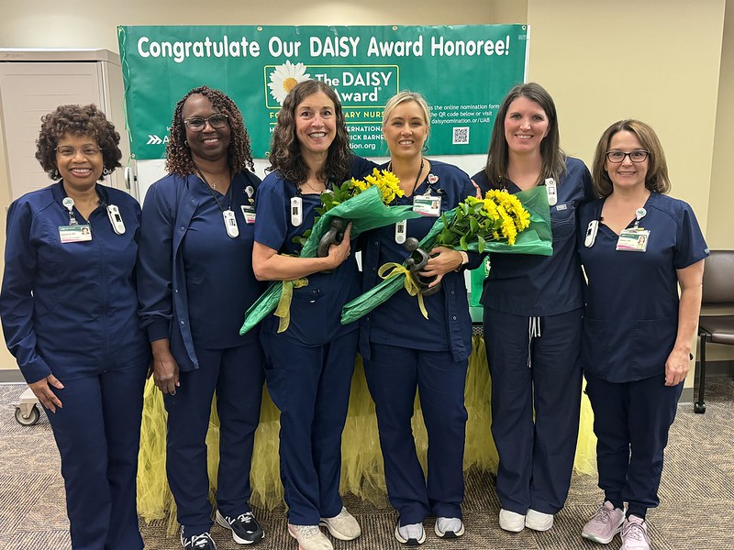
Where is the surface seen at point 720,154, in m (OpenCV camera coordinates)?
(2.59, -0.88, 4.08)

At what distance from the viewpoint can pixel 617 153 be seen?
2.01m

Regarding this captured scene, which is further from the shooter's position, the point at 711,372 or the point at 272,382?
the point at 711,372

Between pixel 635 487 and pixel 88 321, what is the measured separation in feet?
6.81

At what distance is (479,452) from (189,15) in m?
3.72

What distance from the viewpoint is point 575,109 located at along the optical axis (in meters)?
3.54

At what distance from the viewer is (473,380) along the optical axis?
8.47 feet

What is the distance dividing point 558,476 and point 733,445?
1.60 meters

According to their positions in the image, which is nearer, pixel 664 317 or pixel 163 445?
pixel 664 317

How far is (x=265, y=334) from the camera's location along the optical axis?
2070 mm

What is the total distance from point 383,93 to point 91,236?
187 centimetres

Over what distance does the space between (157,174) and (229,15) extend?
1.88 m

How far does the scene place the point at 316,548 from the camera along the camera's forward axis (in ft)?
7.01

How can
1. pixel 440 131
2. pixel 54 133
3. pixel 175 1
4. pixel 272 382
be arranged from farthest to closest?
pixel 175 1 → pixel 440 131 → pixel 272 382 → pixel 54 133

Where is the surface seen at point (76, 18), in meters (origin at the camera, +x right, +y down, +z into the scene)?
(-2.19, -1.93, 4.20)

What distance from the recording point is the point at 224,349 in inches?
81.4

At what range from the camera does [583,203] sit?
2176 mm

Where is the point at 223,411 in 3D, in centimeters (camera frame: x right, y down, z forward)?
(-57, 54, 219)

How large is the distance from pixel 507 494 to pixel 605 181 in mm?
1331

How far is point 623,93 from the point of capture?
3.51m

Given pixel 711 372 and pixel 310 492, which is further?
pixel 711 372

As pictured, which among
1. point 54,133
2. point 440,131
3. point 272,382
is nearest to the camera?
point 54,133

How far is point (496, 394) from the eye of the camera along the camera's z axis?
2279 millimetres
